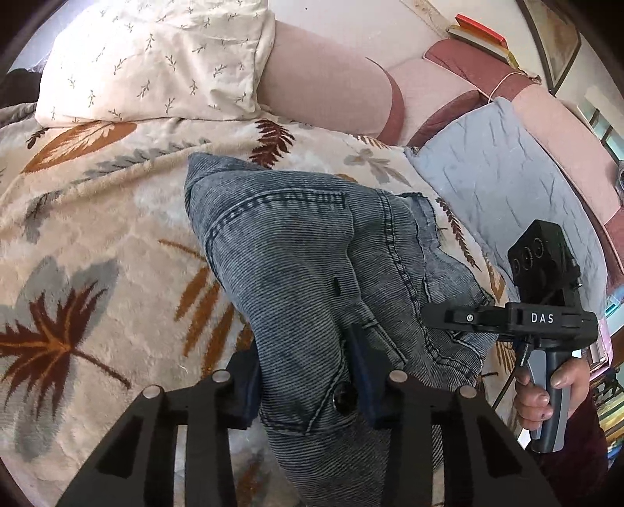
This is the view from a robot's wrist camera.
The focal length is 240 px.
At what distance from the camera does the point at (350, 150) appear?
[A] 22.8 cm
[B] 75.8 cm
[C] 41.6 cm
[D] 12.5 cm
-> [C]
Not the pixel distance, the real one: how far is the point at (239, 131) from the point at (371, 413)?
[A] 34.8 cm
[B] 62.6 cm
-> [A]
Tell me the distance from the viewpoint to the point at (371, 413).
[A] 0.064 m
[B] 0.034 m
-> [A]
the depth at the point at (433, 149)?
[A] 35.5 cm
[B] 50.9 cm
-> [B]
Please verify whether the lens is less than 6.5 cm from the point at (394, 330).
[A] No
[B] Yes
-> [A]
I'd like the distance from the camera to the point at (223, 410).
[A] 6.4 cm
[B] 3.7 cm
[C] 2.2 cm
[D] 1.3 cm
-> [A]
